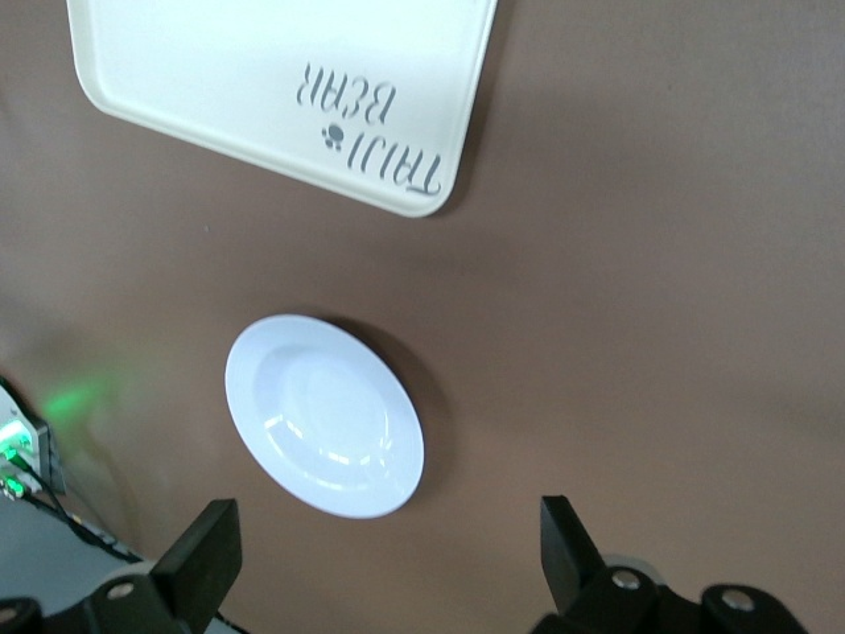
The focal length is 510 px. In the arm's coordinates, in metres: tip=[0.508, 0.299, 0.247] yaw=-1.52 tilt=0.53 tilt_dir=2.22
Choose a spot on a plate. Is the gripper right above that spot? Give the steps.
Plate: pixel (324, 415)
Spot straight below the gripper: (555, 277)
Gap right in the picture ≈ -0.211 m
Gap up in the picture ≈ -0.167 m
Picture right, in the arm's axes = (cos(yaw), sin(yaw)) = (cos(-1.52), sin(-1.52)) = (0.051, -0.999)
Picture up, in the arm's axes = (-sin(yaw), cos(yaw)) = (0.999, 0.051)
Move = gap right · picture right + gap up · picture up = -0.211 · (0.051, -0.999) + (-0.167) · (0.999, 0.051) = (-0.178, 0.202) m
Goal = tip + move = (0.508, 0.299) + (-0.178, 0.202) = (0.330, 0.501) m
Distance to move = √((-0.178)² + 0.202²) = 0.269 m
Lined up (within 0.02 m)? 0.269 ≥ 0.02, so no
